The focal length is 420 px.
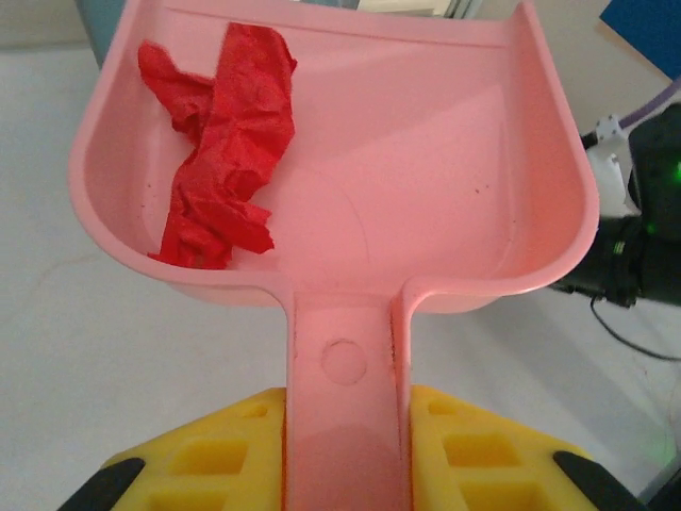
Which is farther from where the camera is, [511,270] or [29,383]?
[29,383]

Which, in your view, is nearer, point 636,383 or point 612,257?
point 612,257

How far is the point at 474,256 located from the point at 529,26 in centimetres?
8.9

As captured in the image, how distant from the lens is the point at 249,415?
81 millimetres

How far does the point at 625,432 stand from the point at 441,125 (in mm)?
421

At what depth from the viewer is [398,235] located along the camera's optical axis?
138mm

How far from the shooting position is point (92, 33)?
1.036ft

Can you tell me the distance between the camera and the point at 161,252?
0.115 m

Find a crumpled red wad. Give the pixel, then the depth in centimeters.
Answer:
(219,148), 11.8 centimeters

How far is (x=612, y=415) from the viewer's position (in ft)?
1.369

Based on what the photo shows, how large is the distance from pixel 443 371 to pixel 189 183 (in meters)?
0.341

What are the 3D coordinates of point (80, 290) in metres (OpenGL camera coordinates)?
(-0.224, -0.030, -0.357)

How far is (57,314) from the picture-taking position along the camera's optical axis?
1.123 ft

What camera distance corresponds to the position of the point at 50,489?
283 millimetres

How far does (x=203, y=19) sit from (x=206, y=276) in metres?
0.115

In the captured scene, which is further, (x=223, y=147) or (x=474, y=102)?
(x=474, y=102)

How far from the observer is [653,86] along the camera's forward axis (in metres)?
0.588

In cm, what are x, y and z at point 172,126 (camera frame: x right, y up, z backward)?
(-5.5, 4.2, -13.7)
